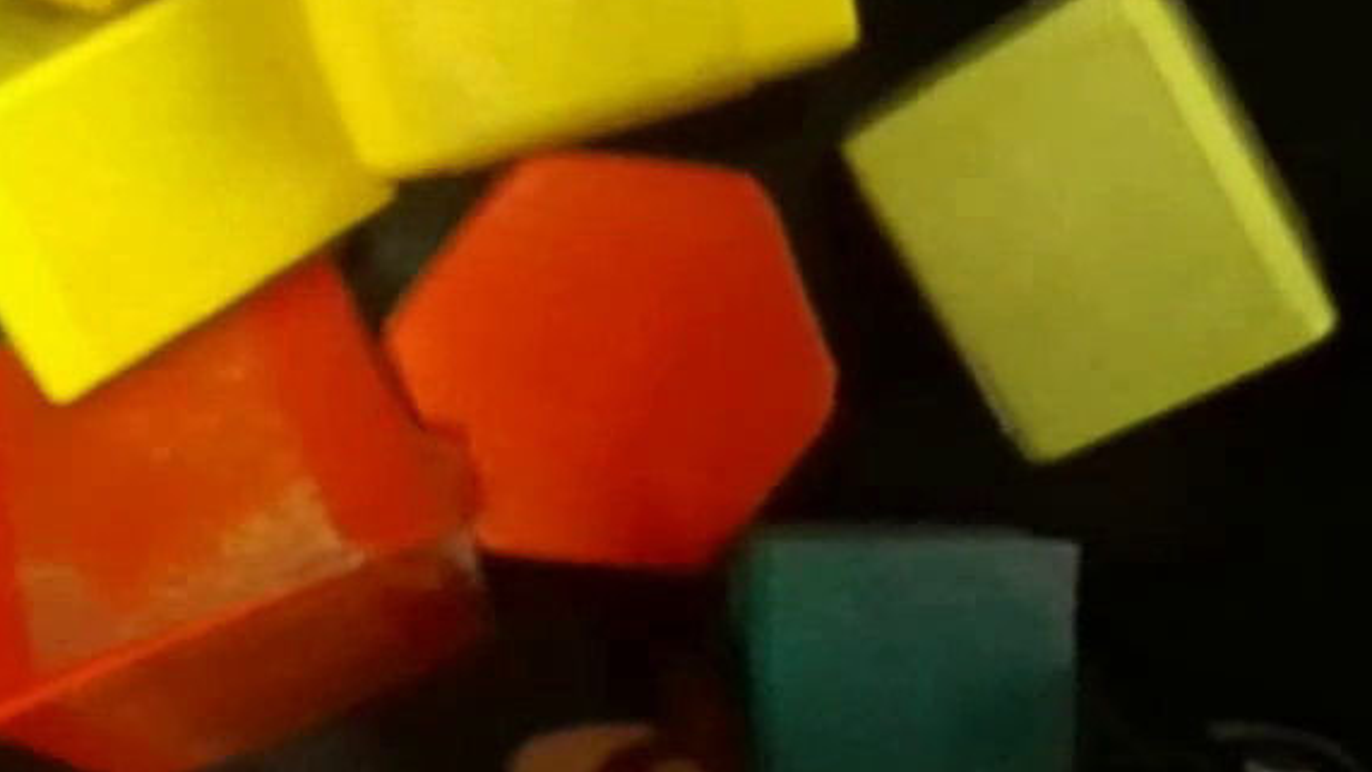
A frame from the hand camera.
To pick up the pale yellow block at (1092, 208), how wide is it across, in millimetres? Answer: approx. 28 mm
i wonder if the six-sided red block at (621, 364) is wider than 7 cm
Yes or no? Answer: no
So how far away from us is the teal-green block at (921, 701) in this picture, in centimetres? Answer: approx. 14.5 cm
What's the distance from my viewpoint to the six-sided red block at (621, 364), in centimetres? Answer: approx. 13.9 cm
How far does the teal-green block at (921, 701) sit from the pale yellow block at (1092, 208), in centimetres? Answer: approx. 4.2 cm
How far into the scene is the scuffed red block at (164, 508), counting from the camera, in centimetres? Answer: approx. 13.8 cm
